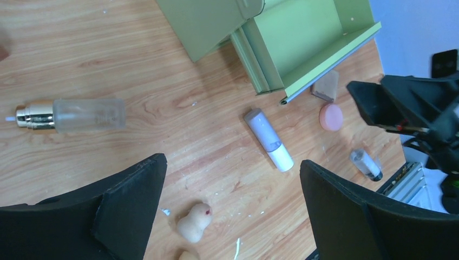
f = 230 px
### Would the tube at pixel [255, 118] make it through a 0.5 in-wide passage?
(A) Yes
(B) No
(B)

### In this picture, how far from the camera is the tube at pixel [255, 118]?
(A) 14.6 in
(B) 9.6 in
(A)

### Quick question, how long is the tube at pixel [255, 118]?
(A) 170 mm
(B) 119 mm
(B)

